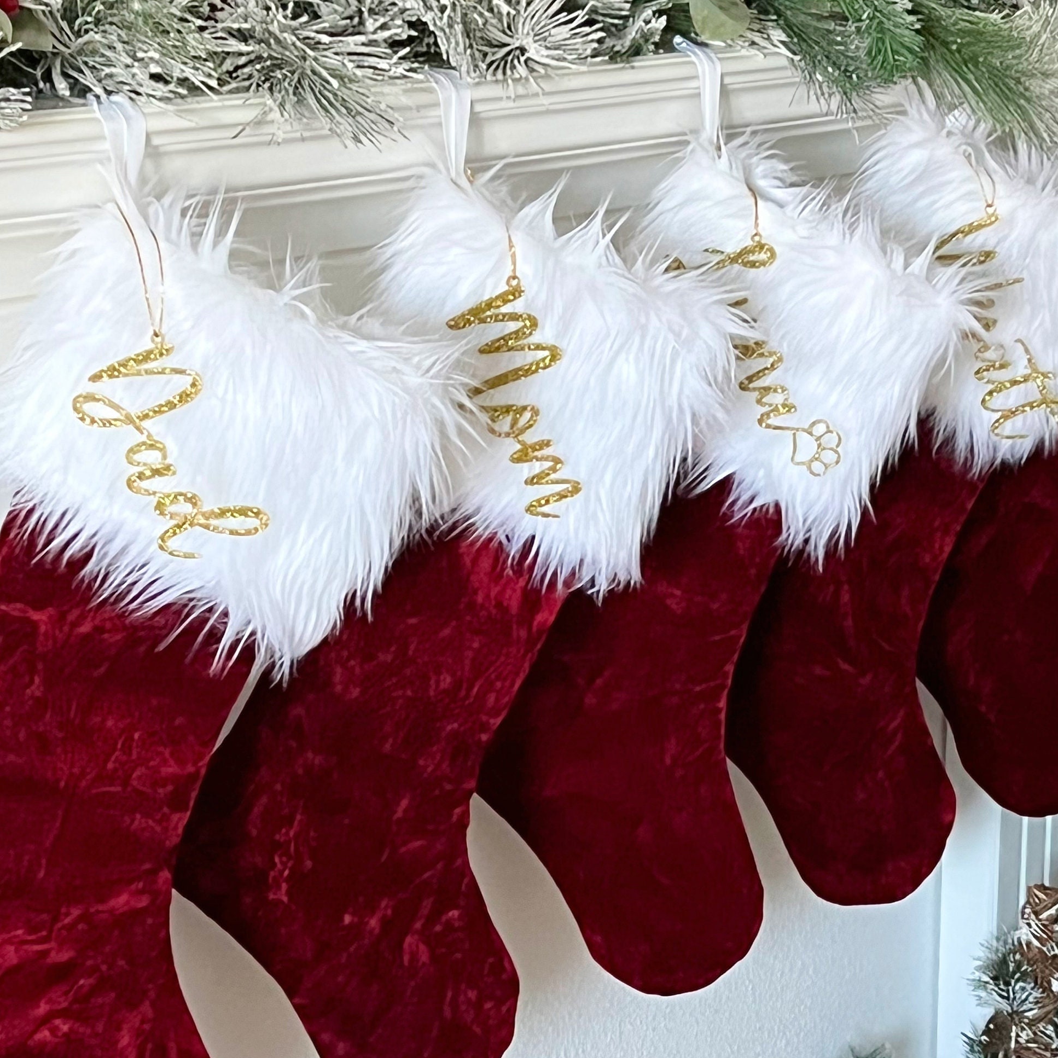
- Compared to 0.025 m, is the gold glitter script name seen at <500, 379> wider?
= yes
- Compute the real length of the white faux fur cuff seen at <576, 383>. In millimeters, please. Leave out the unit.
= 231
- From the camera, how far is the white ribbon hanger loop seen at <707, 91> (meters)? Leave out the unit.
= 1.517
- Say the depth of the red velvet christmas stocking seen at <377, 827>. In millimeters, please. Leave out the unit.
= 1531
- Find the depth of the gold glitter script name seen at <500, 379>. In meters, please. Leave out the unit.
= 1.442
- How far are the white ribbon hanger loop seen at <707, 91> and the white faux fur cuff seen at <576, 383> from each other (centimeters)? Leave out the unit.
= 19.2
